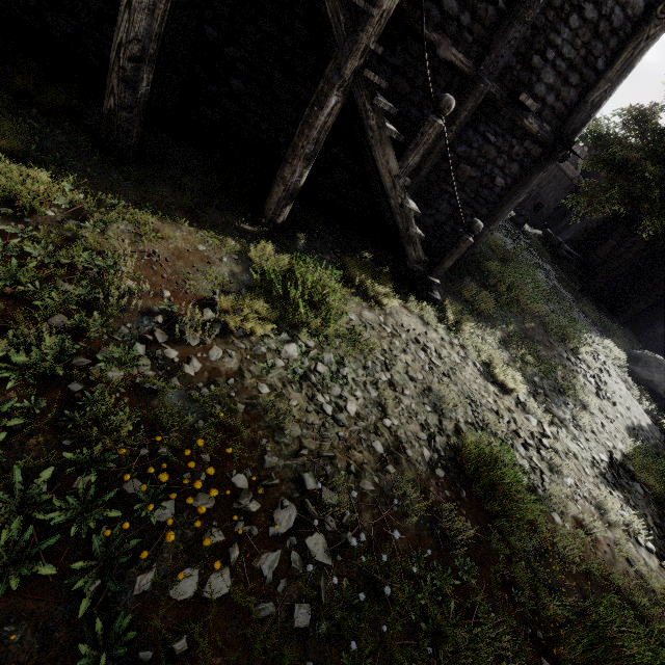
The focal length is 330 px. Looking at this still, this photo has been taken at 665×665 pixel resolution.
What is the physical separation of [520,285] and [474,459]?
6798 mm

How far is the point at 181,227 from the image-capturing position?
15.1ft

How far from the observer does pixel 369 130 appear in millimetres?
4984

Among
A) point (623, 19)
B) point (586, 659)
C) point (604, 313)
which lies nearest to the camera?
point (586, 659)

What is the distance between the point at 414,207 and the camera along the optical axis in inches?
230

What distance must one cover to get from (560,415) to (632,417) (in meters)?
3.66

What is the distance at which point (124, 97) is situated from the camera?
4383 mm

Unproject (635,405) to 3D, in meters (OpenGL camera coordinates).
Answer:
(8.74, -2.11, -9.59)

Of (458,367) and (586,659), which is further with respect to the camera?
(458,367)

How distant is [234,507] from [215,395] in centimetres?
101

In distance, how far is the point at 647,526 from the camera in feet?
19.1

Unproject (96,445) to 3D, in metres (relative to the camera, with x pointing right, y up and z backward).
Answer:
(-1.64, -0.78, -2.31)

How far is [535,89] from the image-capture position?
668 centimetres

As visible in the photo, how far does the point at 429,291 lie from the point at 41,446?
6574 mm

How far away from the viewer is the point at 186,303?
12.2 ft

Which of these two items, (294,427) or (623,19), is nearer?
(294,427)

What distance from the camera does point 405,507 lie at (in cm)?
335

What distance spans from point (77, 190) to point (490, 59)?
7.20 metres

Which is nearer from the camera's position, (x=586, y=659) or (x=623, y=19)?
(x=586, y=659)

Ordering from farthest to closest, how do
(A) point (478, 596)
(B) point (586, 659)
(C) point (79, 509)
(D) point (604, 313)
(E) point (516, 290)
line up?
(D) point (604, 313)
(E) point (516, 290)
(B) point (586, 659)
(A) point (478, 596)
(C) point (79, 509)

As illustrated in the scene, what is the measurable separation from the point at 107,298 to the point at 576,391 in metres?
9.15

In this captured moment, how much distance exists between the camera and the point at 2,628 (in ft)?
5.46

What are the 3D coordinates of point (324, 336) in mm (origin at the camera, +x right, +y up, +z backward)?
(-108, -51, -4629)
